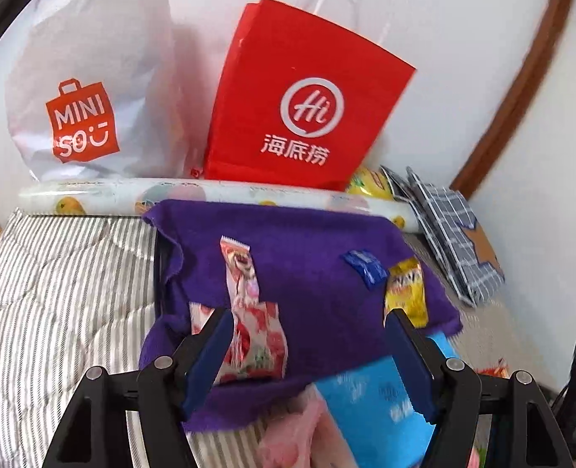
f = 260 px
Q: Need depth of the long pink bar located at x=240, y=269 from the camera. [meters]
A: 0.234
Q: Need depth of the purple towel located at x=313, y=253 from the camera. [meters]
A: 0.322
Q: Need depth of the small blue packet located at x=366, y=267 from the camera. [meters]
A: 0.312
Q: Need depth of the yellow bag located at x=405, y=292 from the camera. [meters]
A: 0.273
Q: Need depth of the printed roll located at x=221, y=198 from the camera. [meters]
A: 0.292
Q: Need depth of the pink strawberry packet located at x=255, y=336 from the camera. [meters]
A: 0.183
